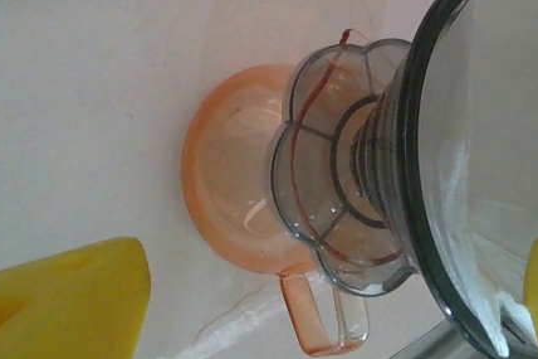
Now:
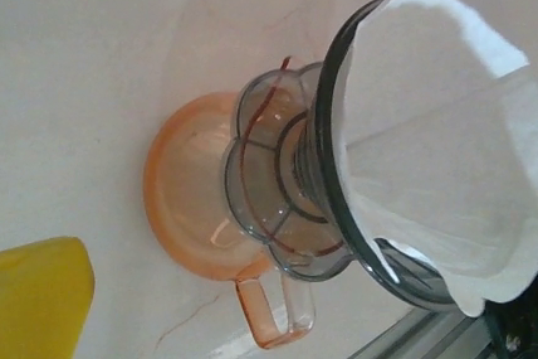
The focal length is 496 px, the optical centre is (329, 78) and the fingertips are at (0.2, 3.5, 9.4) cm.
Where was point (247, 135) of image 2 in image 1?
[300, 119]
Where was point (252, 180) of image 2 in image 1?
[302, 172]
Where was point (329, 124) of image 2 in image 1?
[417, 125]
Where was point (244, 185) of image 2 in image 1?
[293, 177]
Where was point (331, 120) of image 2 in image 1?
[418, 120]
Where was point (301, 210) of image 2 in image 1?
[356, 212]
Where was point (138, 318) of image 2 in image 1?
[175, 310]
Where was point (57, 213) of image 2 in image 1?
[89, 194]
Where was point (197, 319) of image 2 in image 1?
[238, 311]
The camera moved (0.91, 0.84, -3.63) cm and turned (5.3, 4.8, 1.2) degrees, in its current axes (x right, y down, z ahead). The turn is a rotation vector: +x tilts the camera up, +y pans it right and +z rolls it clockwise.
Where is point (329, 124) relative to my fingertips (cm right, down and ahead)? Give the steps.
In image 1: (417, 125)
Lens distortion: small
Corrected for the turn = (417, 125) rotated by (-5.3, -4.8, -1.2) degrees = (377, 170)
Disparity in x = 377 - 329 = 48 px
Pixels from centre = 377 - 329 = 48 px
Depth = (focal length * move right - pixels from centre * move ahead) / disparity = (496 * 0.91 - 48 * (-3.63)) / 48 = (451.36 - (-174.24)) / 48 = 625.6 / 48 = 13.0 cm
Right of the camera = (x - centre x) * depth / focal length = (329 - 329) * 13.0 / 496 = 0.0 cm
Down from the camera = (y - centre y) * depth / focal length = (124 - 78) * 13.0 / 496 = 1.2 cm
Offset = (right, down, depth) - fingertips = (0.0, 1.2, 13.0) - (0.2, 3.5, 9.4) = (-0.2, -2.3, 3.6) cm
Would the fingertips close on that exact spot? no
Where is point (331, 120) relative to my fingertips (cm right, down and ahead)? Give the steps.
In image 1: (418, 120)
Lens distortion: small
Corrected for the turn = (418, 120) rotated by (-5.3, -4.8, -1.2) degrees = (378, 165)
Disparity in x = 378 - 331 = 47 px
Pixels from centre = 378 - 329 = 49 px
Depth = (focal length * move right - pixels from centre * move ahead) / disparity = (496 * 0.91 - 49 * (-3.63)) / 47 = (451.36 - (-177.87)) / 47 = 629.23 / 47 = 13.4 cm
Right of the camera = (x - centre x) * depth / focal length = (331 - 329) * 13.4 / 496 = 0.1 cm
Down from the camera = (y - centre y) * depth / focal length = (120 - 78) * 13.4 / 496 = 1.1 cm
Offset = (right, down, depth) - fingertips = (0.1, 1.1, 13.4) - (0.2, 3.5, 9.4) = (-0.1, -2.4, 4.0) cm
Would the fingertips close on that exact spot? no
